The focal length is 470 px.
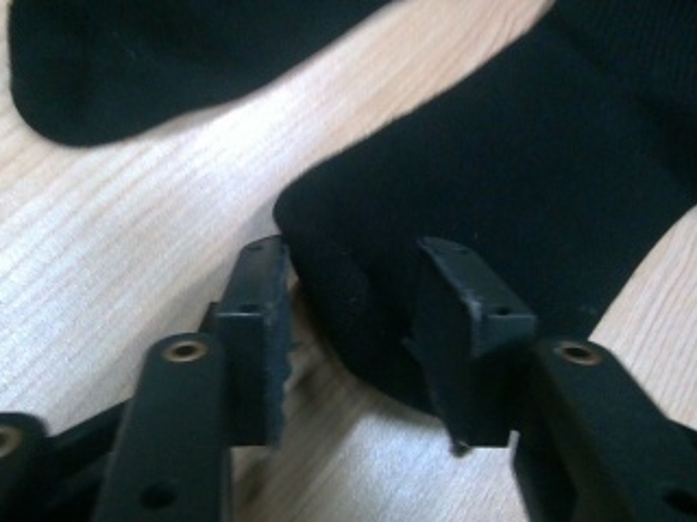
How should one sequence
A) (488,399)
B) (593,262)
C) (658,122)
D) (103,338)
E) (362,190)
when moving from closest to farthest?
(488,399)
(103,338)
(362,190)
(593,262)
(658,122)

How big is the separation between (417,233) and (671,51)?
0.497 feet

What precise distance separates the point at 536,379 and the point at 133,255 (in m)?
0.089

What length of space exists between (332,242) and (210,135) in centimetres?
4.9

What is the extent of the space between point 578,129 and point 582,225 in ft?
0.122

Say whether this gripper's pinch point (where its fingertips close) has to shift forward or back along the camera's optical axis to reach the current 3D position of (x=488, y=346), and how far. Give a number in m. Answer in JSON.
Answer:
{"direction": "back", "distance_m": 0.040}

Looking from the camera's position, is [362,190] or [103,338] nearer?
[103,338]

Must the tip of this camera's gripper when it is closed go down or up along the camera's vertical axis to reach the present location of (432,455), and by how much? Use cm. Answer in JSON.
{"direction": "down", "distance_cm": 3.9}

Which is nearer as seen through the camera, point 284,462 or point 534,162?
point 284,462

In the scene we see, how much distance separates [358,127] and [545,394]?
9.9 cm

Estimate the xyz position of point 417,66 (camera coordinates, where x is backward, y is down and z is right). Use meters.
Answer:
(-0.159, -0.065, 0.023)

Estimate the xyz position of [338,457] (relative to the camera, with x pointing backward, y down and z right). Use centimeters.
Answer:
(-10.5, 4.4, -0.2)

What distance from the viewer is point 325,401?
0.109 metres

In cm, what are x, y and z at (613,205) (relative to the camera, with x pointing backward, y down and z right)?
(-15.7, -1.8, 8.4)

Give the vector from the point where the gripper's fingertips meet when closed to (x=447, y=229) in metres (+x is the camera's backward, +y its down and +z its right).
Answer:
(-0.012, -0.015, 0.025)

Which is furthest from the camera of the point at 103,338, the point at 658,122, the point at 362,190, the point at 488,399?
the point at 658,122

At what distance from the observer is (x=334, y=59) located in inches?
5.92

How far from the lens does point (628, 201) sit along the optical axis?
0.524 feet

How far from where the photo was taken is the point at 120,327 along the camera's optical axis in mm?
102

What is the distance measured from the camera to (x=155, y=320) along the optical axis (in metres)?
0.104

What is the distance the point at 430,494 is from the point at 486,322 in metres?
0.056

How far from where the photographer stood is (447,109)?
15.3 cm

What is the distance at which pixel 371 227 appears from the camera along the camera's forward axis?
116 mm

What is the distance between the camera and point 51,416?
91 mm

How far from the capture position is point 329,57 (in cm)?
15.0

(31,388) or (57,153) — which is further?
(57,153)

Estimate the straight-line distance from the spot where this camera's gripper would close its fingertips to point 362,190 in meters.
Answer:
0.026
